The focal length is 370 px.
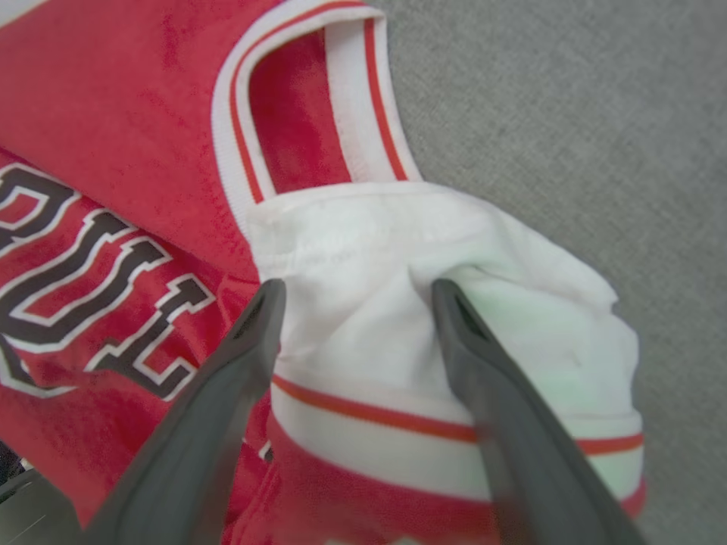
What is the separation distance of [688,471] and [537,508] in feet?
0.359

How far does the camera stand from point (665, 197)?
0.119 m

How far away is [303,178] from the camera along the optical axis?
123 mm

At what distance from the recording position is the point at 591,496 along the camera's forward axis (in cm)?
5.7

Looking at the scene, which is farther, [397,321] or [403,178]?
[403,178]

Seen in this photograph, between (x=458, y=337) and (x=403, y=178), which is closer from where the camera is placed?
(x=458, y=337)

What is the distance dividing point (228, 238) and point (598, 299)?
0.380 ft

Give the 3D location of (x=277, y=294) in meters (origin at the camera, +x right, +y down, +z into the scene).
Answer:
(-0.023, 0.006, 0.098)

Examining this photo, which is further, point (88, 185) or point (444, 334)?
point (88, 185)

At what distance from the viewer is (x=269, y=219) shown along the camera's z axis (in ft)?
0.351

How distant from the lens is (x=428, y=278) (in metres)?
0.105

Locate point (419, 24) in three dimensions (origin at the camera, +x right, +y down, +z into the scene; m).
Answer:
(0.018, -0.082, 0.120)

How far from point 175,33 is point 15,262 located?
93 millimetres

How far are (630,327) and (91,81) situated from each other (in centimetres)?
20.0

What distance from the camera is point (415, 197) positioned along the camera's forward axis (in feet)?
0.355

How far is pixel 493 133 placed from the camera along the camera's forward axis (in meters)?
0.121

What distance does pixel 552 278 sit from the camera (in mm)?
111

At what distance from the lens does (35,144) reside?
12.0 centimetres

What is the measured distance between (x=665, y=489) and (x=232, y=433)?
145 millimetres

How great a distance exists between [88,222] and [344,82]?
0.321 feet

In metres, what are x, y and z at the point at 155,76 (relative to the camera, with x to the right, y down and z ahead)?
(-0.071, -0.067, 0.122)
